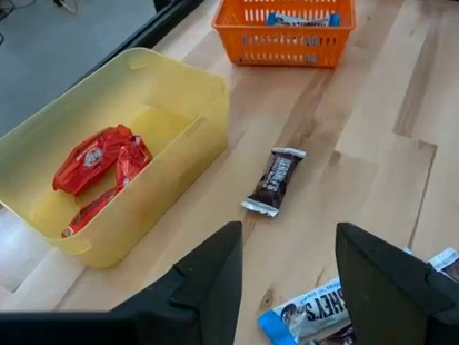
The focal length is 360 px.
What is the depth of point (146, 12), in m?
2.217
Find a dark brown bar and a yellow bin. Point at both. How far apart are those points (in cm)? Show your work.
Dark brown bar: at (273, 180), depth ≈ 30.9 cm
Yellow bin: at (178, 87), depth ≈ 35.3 cm
Gap across the image ≈ 12.9 cm
Depth gap = 35.3 − 30.9 = 4.4 cm
Straight-line distance = √(gap across the image² + depth gap²) = √(12.9² + 4.4²) = 13.6 cm
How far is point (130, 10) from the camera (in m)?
2.242
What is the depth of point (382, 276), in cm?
7.5
